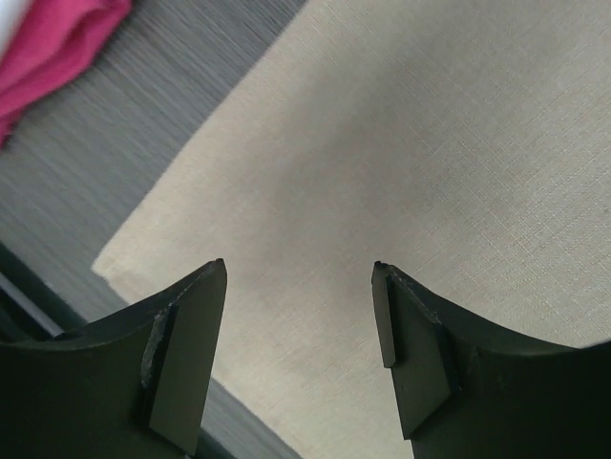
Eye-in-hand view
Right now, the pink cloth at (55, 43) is 16cm from the gripper tips.
